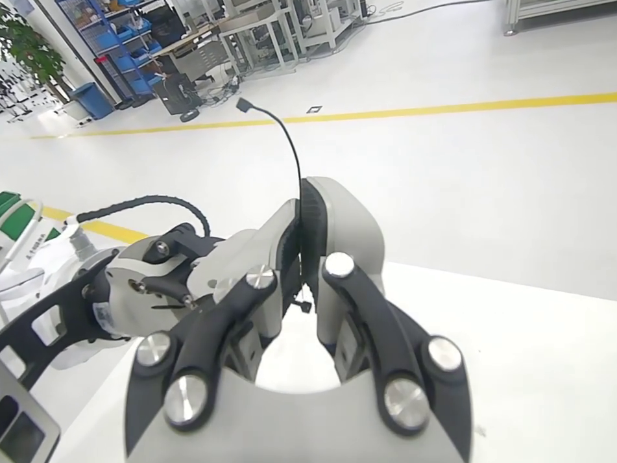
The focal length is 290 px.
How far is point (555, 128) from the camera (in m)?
1.503
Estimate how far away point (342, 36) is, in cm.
412.1
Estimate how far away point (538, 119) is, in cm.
159.1
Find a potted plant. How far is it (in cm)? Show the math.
Position in the image: (17, 37)
Opposite edges: (14, 62), (39, 34)
Span in pixels = √((39 - 14)² + (62 - 34)²) = 38 px
Actual span ≈ 63.1 cm
Distance from the camera = focal length · actual span / span in pixels = 290 · 63.1 / 38 = 481.6 cm
